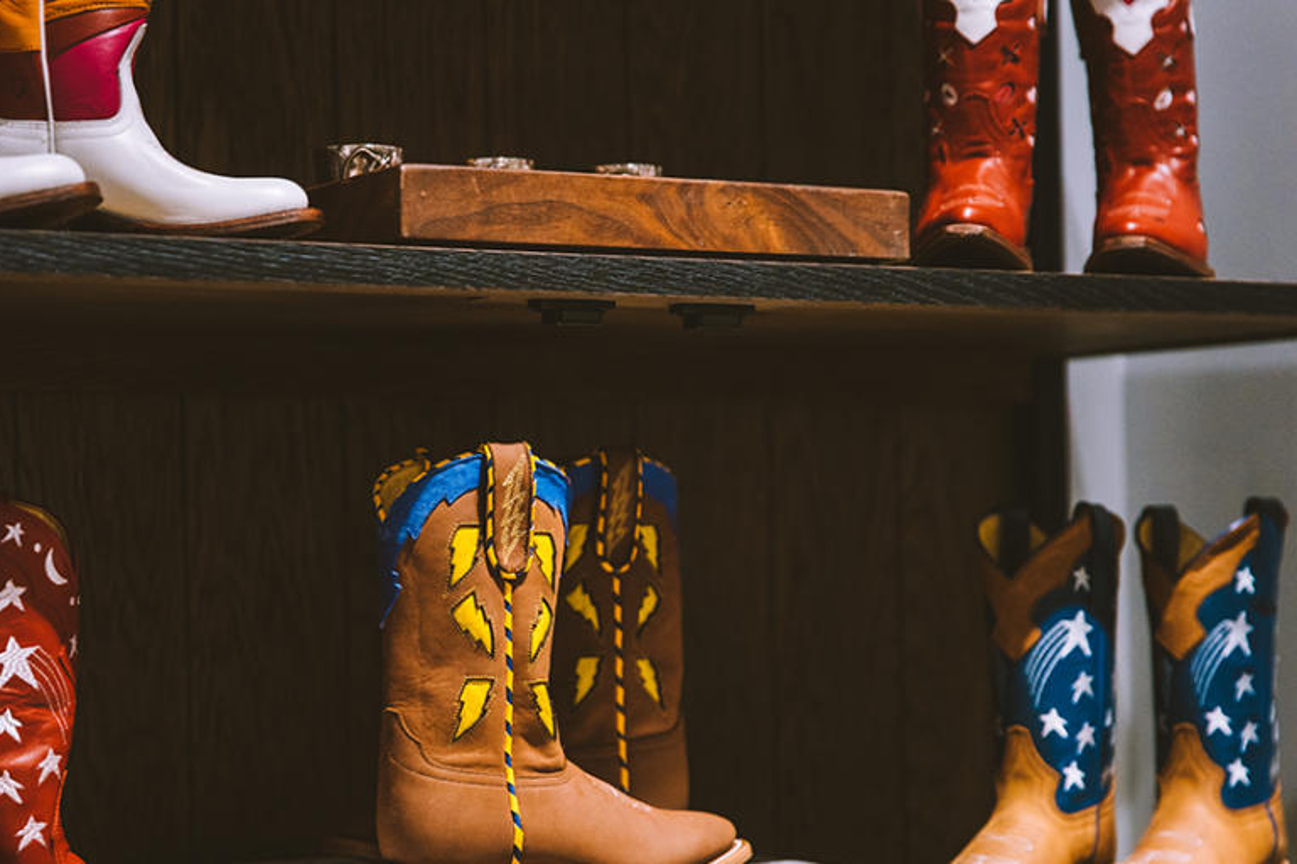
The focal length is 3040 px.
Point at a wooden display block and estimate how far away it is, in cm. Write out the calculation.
Pixel: (614, 211)
Edge pixels: (316, 201), (908, 226)
Size in pixels = √((908 - 316)² + (226 - 201)²) = 593 px
Real size ≈ 36.7 cm
Depth = focal length × real size / size in pixels = 3040 × 36.7 / 593 = 188.1 cm
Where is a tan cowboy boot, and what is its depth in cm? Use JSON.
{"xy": [500, 714], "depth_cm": 187.1}
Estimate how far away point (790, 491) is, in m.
2.354
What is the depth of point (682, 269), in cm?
186.5
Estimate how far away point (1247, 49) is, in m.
2.353
